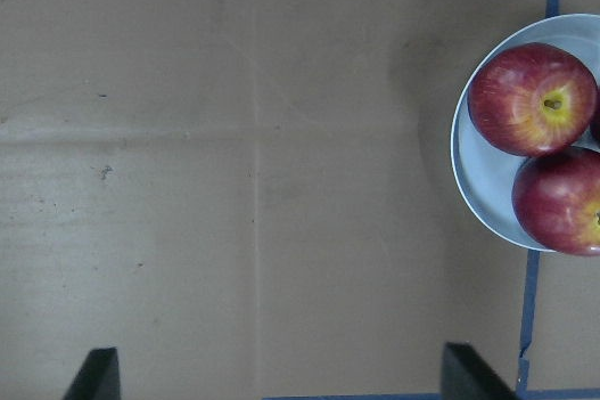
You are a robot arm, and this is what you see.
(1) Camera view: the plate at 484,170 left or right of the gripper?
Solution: Right.
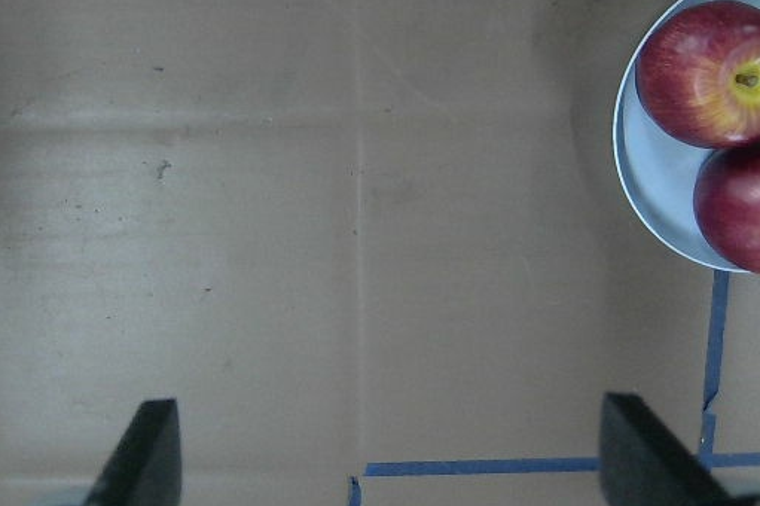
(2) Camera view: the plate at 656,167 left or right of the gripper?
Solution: Right.
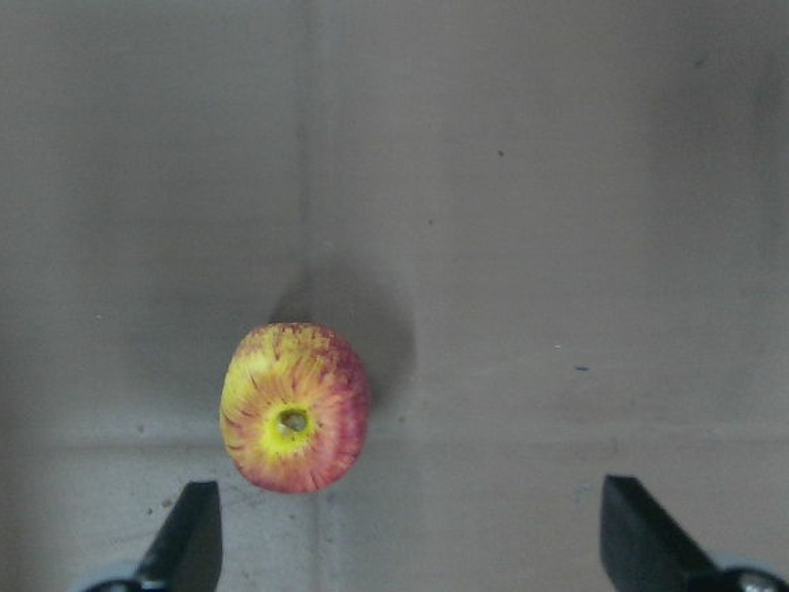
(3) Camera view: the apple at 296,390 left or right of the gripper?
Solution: Left.
